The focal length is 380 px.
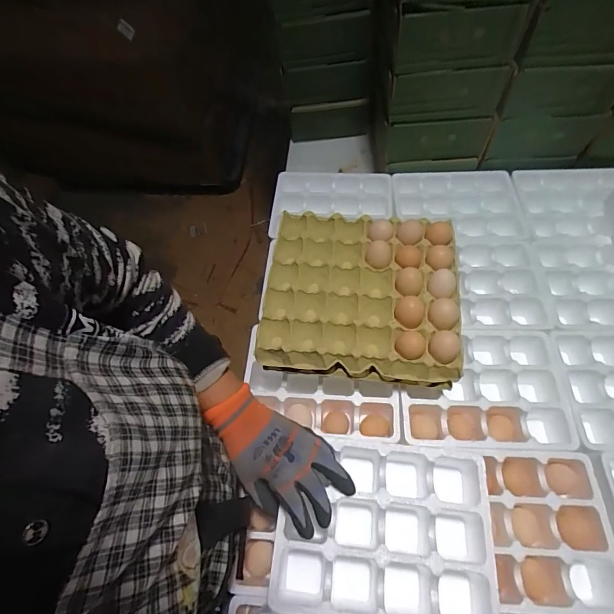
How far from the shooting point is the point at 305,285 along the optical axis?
0.635m

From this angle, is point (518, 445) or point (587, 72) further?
point (587, 72)

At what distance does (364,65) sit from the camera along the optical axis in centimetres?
84.1

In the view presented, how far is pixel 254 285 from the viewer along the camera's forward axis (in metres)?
1.665

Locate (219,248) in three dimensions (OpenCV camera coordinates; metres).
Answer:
(-0.403, -0.267, 1.756)

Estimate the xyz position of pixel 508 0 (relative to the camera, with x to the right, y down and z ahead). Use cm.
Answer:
(29.9, -45.4, 56.7)

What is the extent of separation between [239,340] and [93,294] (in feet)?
4.242

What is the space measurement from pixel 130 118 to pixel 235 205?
57.2 centimetres

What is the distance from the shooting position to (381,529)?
45.0 centimetres

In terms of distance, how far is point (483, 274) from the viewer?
0.687 m

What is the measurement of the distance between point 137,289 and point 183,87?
148.0 cm

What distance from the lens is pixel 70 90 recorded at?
142.1 cm

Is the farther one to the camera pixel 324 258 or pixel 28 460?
pixel 324 258

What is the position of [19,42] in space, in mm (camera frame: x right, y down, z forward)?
(-981, -903, 1303)

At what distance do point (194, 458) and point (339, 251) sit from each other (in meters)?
0.432

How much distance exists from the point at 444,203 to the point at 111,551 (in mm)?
760

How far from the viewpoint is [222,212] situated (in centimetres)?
186.3

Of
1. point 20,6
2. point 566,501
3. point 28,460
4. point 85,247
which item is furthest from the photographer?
point 20,6

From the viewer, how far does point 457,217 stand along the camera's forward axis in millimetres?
751

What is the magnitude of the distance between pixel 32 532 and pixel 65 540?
0.020 metres

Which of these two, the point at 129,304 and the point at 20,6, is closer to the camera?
the point at 129,304

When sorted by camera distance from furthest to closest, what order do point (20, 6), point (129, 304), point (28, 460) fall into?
point (20, 6) > point (129, 304) > point (28, 460)

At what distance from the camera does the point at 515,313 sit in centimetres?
64.4
